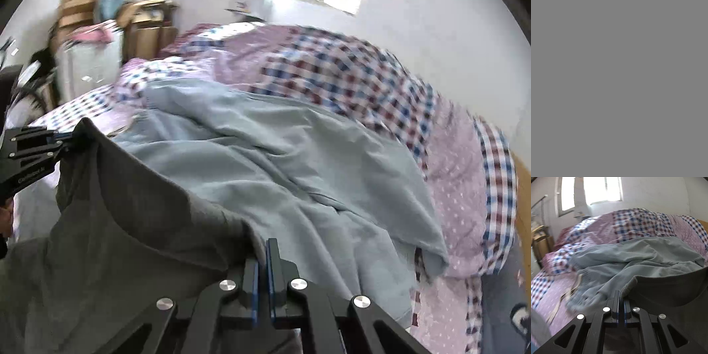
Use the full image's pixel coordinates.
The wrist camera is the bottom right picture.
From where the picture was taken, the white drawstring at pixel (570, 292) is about 28.2 cm away.
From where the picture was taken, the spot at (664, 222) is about 64.0 cm away.
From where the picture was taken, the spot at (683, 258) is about 42.8 cm away.
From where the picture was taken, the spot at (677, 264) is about 37.3 cm away.
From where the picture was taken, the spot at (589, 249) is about 41.0 cm away.
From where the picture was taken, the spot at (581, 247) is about 46.7 cm away.
